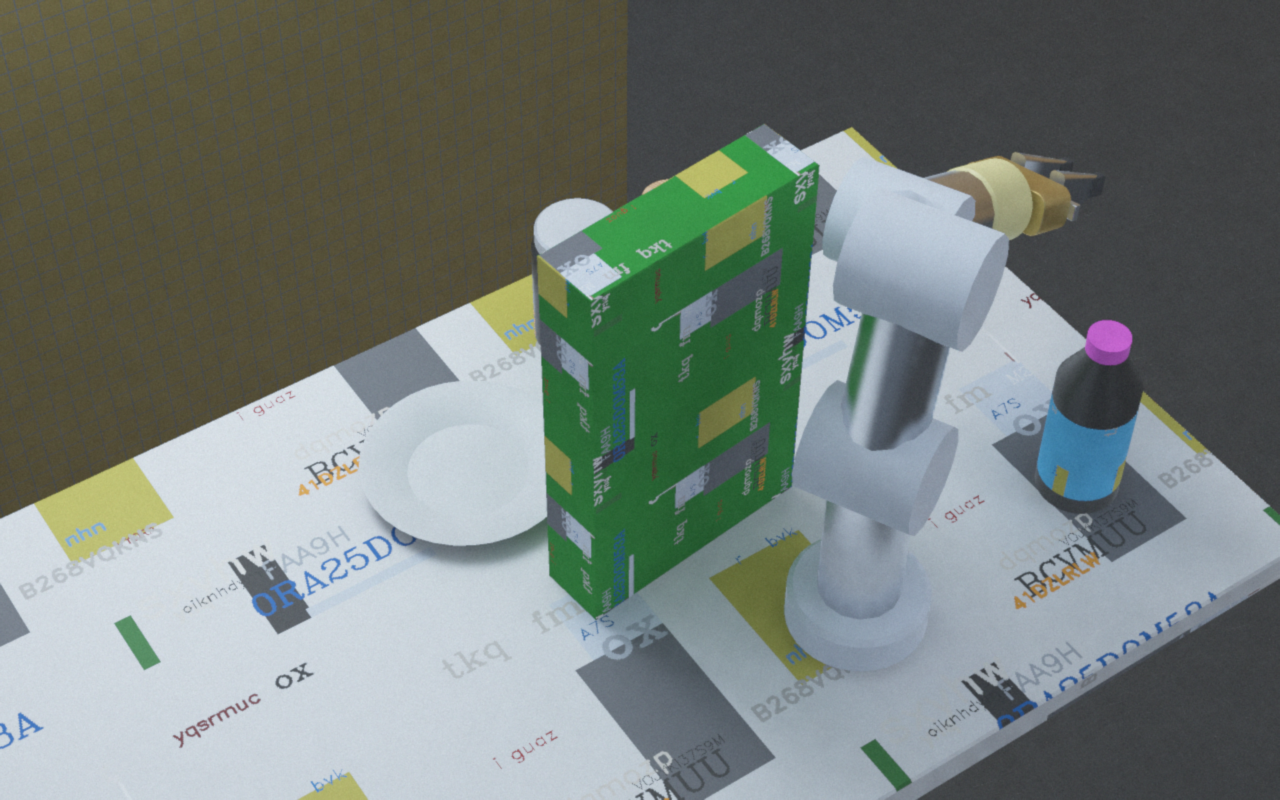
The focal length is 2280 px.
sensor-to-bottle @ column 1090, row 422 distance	1.58 m.
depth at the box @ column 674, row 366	1.45 m.
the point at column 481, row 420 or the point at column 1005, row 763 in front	The point at column 481, row 420.
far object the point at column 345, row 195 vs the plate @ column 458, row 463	The point at column 345, row 195.
